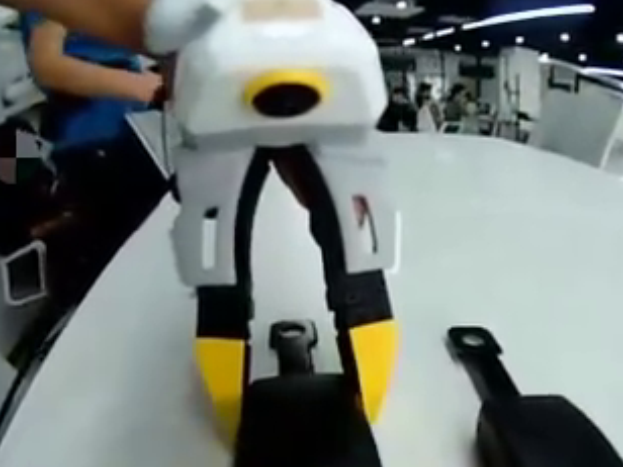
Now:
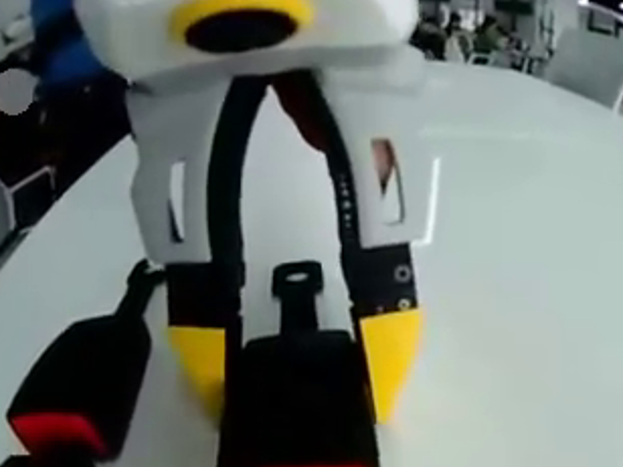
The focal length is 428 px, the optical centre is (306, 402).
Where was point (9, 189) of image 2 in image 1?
[3, 259]
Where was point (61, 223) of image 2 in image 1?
[129, 283]
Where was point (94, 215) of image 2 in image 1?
[170, 277]
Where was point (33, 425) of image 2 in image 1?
out of view
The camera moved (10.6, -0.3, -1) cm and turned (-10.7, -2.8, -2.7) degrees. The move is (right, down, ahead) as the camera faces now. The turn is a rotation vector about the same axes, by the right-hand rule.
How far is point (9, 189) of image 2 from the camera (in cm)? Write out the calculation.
In image 1: (3, 259)
Lens distortion: too large to triangulate
Depth: about 143.8 cm
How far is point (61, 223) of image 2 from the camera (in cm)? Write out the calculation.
In image 1: (129, 283)
Lens distortion: too large to triangulate
Depth: about 35.3 cm
